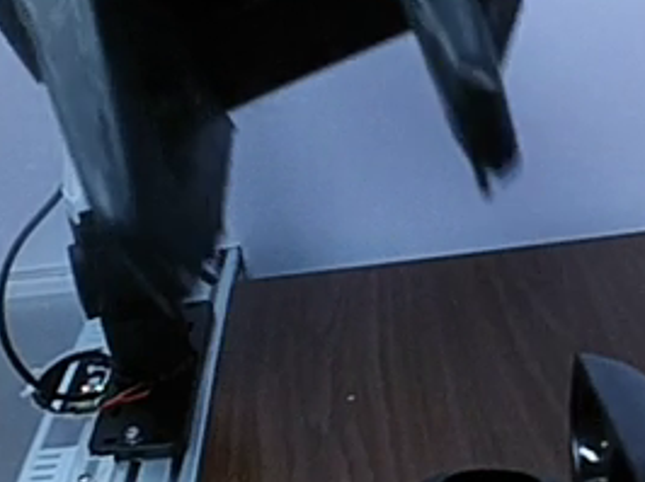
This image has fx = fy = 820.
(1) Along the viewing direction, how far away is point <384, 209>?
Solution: 30.9 inches
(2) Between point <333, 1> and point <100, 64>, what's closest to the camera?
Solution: Point <100, 64>
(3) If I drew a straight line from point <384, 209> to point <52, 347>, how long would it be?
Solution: 13.1 inches
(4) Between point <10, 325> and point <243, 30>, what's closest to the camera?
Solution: Point <243, 30>
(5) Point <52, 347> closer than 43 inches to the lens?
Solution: Yes
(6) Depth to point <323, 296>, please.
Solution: 28.0 inches
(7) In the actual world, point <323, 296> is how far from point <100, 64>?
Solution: 24.8 inches
